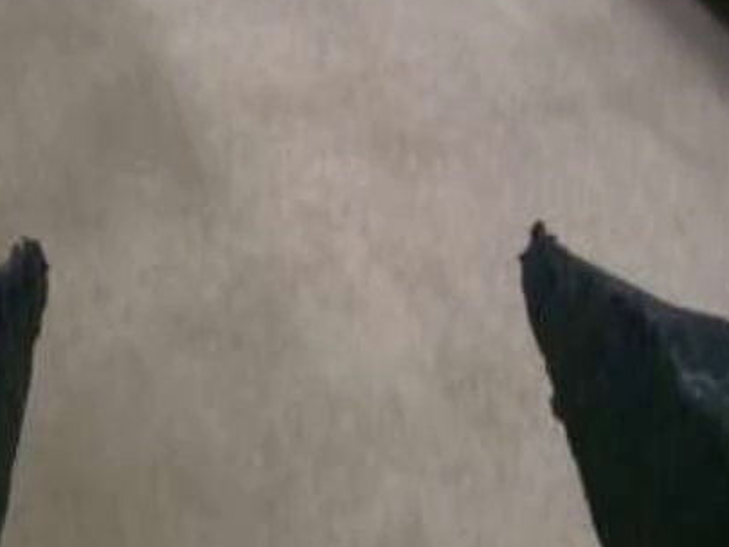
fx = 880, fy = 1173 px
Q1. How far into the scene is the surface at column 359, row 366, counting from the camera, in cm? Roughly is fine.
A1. 83 cm.

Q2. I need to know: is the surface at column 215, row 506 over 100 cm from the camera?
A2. No.

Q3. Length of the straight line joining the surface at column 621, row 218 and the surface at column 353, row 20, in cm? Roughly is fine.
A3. 40 cm.

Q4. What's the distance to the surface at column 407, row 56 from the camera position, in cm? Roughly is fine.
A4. 120 cm.

